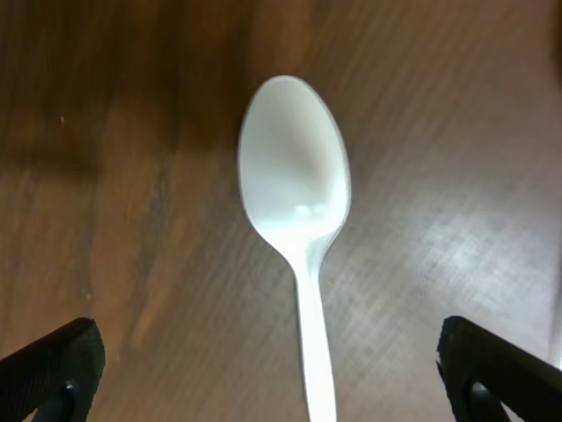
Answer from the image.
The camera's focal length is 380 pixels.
The depth of pixel (449, 375) is 94 mm.
Pixel (364, 396) appears at a camera distance of 169 mm.
From the lens, pixel (300, 313) is about 153 mm away.
